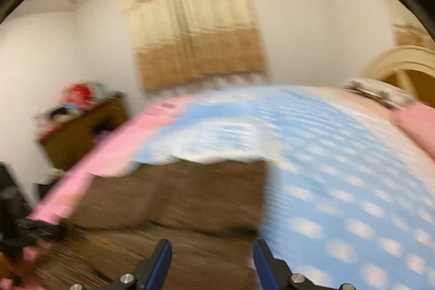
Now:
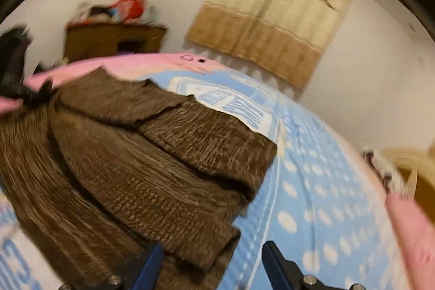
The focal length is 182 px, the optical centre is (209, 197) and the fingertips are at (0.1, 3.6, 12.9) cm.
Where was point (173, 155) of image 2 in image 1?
[191, 231]
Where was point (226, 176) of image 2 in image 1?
[238, 226]
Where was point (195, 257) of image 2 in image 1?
out of view
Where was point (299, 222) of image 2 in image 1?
[324, 222]
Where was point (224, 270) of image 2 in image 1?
out of view
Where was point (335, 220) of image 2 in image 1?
[354, 190]
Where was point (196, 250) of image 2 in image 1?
out of view
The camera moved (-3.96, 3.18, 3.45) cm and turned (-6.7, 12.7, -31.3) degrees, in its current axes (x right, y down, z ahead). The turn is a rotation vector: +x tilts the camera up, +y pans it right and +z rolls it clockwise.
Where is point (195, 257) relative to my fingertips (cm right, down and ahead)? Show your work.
Match in image 1: out of view, so can't triangulate
Depth: about 12.4 cm
Right of the camera = (x - centre x) * depth / focal length = (195 - 209) * 12.4 / 182 = -1.0 cm
Down from the camera = (y - centre y) * depth / focal length = (257 - 197) * 12.4 / 182 = 4.1 cm
Offset = (right, down, depth) - fingertips = (-1.0, 4.1, 12.4) - (0.1, 3.6, 12.9) = (-1.1, 0.5, -0.5) cm
Would the fingertips close on that exact spot? yes
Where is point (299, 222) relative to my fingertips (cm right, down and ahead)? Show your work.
Match in image 1: (324, 222)
Lens distortion: significant, but it mostly cancels in the depth
With the camera's turn undone = (324, 222) rotated by (6.7, -12.7, 31.3) degrees = (253, 240)
Disparity in x = 253 - 299 = -46 px
Pixels from centre = 253 - 209 = 44 px
Depth = (focal length * move right - pixels from centre * move ahead) / disparity = (182 * (-3.96) - 44 * 3.45) / (-46) = (-720.72 - 151.8) / (-46) = -872.52 / (-46) = 19.0 cm
Right of the camera: about 10.4 cm
Down from the camera: about 2.8 cm
Offset = (right, down, depth) - fingertips = (10.4, 2.8, 19.0) - (0.1, 3.6, 12.9) = (10.3, -0.8, 6.1) cm
Would the fingertips close on that exact spot? no
